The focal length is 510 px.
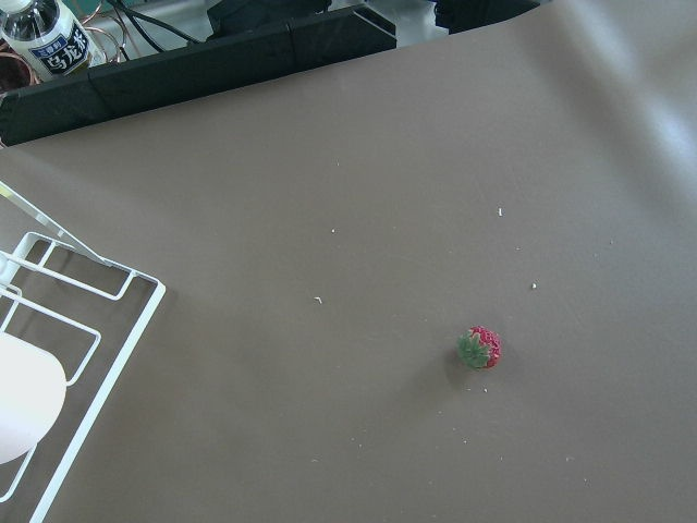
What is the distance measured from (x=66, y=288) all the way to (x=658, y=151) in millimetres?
536

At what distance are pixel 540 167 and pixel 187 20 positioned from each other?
492 millimetres

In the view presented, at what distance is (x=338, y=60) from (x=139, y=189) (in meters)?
0.231

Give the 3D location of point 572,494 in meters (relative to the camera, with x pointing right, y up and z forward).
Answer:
(0.159, -0.164, 0.360)

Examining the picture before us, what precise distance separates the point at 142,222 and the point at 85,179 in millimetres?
75

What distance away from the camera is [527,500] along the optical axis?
0.359 metres

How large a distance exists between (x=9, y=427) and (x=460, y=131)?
1.353 ft

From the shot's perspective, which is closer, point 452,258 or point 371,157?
point 452,258

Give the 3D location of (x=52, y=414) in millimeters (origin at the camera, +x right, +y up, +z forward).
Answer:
(-177, -90, 302)

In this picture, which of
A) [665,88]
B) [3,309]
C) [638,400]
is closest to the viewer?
[638,400]

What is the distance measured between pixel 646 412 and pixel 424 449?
170 millimetres

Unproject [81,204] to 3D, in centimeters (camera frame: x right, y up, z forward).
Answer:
(-24.1, 5.4, 45.5)

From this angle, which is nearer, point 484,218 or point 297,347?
point 297,347

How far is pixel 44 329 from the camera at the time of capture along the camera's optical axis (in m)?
0.412

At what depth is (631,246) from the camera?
0.429 metres

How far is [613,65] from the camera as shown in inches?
19.68

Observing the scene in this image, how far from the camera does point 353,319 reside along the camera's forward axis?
411 mm

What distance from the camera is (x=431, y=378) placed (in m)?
0.392

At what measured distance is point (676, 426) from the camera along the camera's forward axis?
37.5 cm

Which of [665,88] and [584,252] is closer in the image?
[584,252]

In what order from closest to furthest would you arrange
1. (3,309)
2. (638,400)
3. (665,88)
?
(638,400) → (3,309) → (665,88)

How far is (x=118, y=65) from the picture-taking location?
1.478 ft

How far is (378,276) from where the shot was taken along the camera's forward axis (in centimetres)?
42.4
